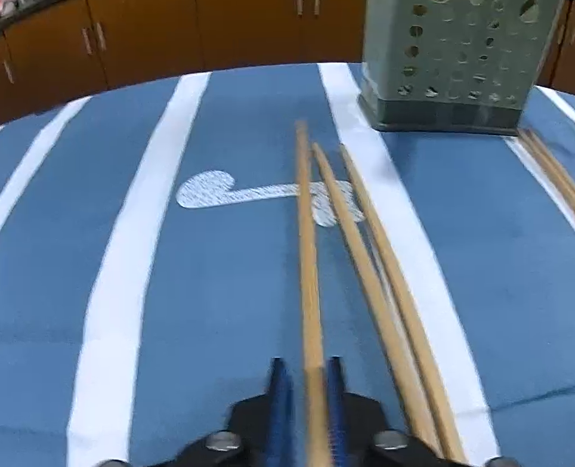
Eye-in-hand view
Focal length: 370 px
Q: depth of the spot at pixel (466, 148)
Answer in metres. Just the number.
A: 0.231
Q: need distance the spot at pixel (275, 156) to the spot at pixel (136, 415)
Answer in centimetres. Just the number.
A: 16.3
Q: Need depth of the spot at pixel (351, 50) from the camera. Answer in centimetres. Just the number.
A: 125.6
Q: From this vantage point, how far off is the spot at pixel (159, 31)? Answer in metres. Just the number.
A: 1.103
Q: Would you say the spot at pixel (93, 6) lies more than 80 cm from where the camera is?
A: yes
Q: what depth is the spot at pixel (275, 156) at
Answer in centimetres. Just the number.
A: 22.3
